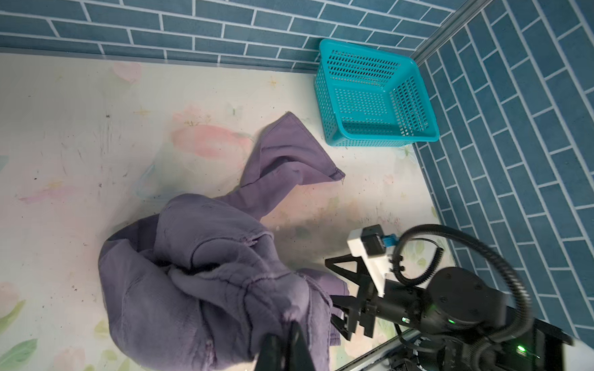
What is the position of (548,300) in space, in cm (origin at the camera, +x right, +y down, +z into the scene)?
(63.5, 27.2, 59.9)

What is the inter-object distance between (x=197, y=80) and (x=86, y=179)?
305 mm

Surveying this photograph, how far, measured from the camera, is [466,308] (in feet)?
0.84

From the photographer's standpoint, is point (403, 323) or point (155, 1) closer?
point (403, 323)

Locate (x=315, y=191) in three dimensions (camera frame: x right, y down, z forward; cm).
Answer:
(4.6, 1.7, 59.6)

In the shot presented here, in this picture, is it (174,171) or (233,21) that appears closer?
(174,171)

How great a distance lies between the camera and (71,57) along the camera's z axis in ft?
1.44

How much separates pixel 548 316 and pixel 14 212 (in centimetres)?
115.5

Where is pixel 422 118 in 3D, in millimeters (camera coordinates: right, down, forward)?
(371, -184, 711)

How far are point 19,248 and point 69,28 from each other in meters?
0.38

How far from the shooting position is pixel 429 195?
0.80 meters

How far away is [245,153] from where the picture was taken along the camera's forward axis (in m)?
0.54

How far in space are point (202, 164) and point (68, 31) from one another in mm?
330

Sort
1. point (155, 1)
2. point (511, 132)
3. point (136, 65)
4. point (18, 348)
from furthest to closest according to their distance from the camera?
point (511, 132)
point (136, 65)
point (155, 1)
point (18, 348)

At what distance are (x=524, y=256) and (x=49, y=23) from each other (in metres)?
1.16

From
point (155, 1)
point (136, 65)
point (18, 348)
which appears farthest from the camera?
point (136, 65)

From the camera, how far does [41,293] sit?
0.32 metres

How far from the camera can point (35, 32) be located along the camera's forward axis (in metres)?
0.40

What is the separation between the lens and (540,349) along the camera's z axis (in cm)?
26.6

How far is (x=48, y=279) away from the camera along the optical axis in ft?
1.07

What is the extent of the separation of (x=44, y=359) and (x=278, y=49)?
73.4 cm

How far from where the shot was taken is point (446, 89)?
744 mm

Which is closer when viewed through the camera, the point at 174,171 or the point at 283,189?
the point at 174,171
